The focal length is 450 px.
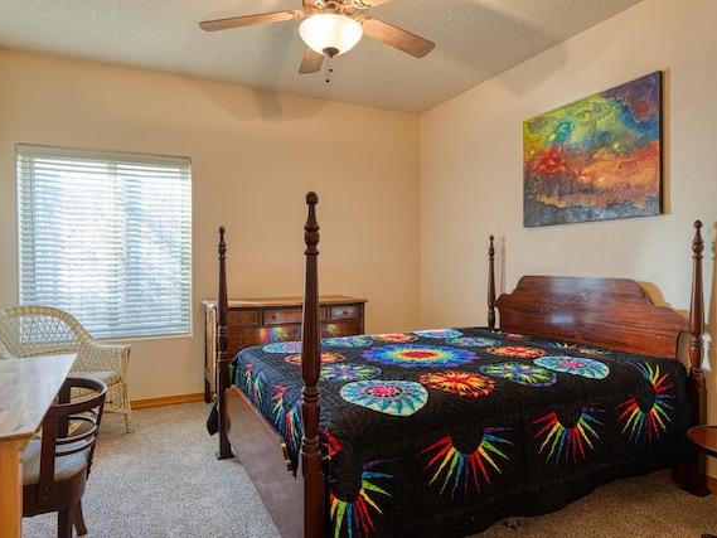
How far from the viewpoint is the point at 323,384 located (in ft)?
6.26

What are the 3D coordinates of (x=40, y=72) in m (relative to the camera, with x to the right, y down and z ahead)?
(-2.39, -1.48, 3.45)

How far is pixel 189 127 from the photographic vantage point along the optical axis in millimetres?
3902

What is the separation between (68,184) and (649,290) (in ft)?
13.7

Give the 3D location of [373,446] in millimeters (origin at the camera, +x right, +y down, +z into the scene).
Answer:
(52, 603, 1540)

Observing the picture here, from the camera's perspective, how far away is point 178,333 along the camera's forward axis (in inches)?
155

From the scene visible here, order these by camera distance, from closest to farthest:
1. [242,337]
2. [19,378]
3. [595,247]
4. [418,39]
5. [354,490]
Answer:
[354,490] < [19,378] < [418,39] < [595,247] < [242,337]

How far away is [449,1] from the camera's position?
8.91 ft

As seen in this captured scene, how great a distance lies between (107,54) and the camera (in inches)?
135

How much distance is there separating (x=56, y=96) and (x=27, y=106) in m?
0.21

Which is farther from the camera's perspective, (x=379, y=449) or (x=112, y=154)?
(x=112, y=154)

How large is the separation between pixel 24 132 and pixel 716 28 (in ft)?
14.8

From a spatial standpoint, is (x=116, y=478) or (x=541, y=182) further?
(x=541, y=182)

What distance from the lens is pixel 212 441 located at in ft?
10.0

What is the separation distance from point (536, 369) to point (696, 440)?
73cm

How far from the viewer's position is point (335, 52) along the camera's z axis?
7.09ft

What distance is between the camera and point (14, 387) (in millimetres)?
1636

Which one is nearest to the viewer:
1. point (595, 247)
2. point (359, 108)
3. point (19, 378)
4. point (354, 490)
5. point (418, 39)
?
point (354, 490)

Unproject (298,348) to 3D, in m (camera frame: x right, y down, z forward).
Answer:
(-0.35, 0.46, 2.63)

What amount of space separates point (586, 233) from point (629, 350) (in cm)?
83

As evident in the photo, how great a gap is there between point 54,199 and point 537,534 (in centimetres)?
389

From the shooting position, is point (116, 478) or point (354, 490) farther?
point (116, 478)

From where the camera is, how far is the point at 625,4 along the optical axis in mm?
2738
